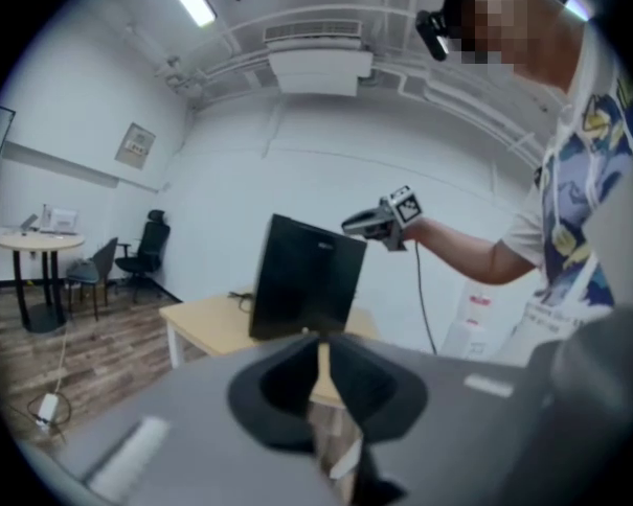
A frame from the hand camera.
Relative to the camera, is the surface at (271, 301) farther off than the surface at (239, 275)?
Answer: no
Depth of the surface at (358, 176) from the viewer? Reply in plain English.
Answer: The distance between the lens and the surface at (358, 176) is 138 cm.
From where this photo was taken, how far away is the surface at (421, 327)? Reply in plain English.
Answer: From where the picture was taken, the surface at (421, 327) is about 122 cm away.
Estimate how far the surface at (239, 275) lies from the surface at (271, 301) in the physical scene. Reply in plain English.
Answer: distance from the surface at (271, 301) to the surface at (239, 275) is roughly 120 cm
